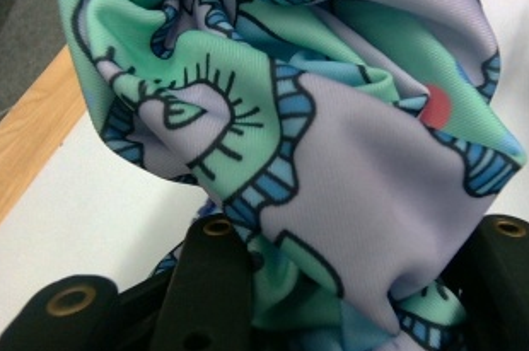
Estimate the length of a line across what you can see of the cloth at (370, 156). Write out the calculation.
True size ≈ 7.9 cm
Edge pixels: (123, 156), (524, 156)
Apparent size = 524 - 123 = 401 px
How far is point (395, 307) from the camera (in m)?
0.072
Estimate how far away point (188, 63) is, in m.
0.067
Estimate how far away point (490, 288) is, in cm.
6.5
